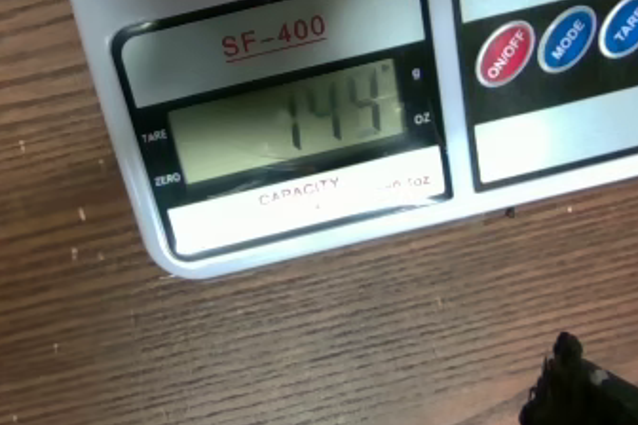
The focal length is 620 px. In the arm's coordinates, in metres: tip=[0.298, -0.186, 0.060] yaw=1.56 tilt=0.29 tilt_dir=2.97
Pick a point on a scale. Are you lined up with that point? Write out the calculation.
Scale: pixel (439, 90)
Going straight down, the gripper lands at: (239, 269)
Gap right in the picture ≈ 0.046 m
Gap up in the picture ≈ 0.043 m
Picture right, in the arm's axes = (cos(yaw), sin(yaw)) = (cos(1.56), sin(1.56)) = (0.011, 1.000)
Picture up, in the arm's axes = (-sin(yaw), cos(yaw)) = (-1.000, 0.011)
Move = gap right * picture right + gap up * picture up = 0.046 * (0.011, 1.000) + 0.043 * (-1.000, 0.011) = (-0.042, 0.046) m
New position = tip + move = (0.298, -0.186) + (-0.042, 0.046) = (0.256, -0.140) m
Length of the move = sqrt((-0.042)^2 + 0.046^2) = 0.062 m
Lined up (within 0.02 m)? 0.062 >= 0.02, so no
